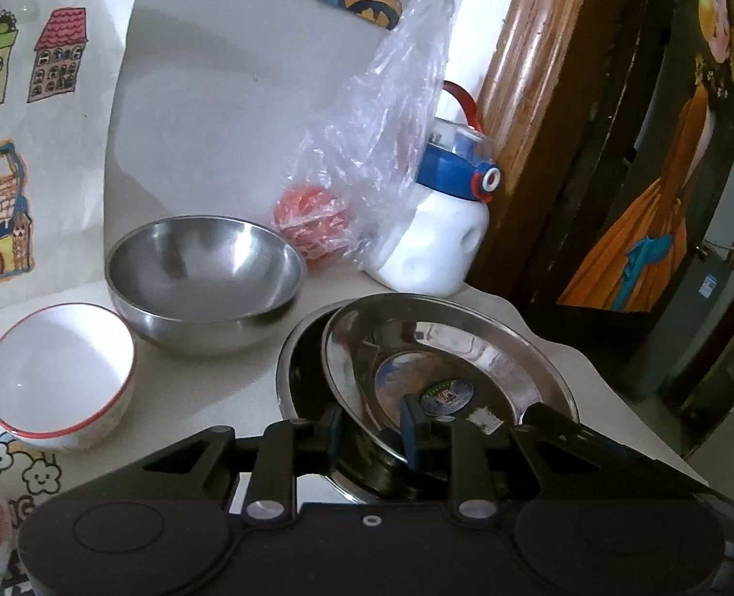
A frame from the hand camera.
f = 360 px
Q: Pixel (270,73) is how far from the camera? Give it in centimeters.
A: Roughly 24.9 cm from the viewpoint.
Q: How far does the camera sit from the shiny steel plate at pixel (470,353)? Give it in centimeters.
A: It's about 22.9 cm away.
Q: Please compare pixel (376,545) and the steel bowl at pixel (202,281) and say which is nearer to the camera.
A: I'd say pixel (376,545).
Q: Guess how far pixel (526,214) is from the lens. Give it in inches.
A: I'd estimate 17.3 in.
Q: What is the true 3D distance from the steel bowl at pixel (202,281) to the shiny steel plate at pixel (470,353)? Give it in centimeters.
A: It's about 18.4 cm.
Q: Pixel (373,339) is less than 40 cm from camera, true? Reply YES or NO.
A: YES.
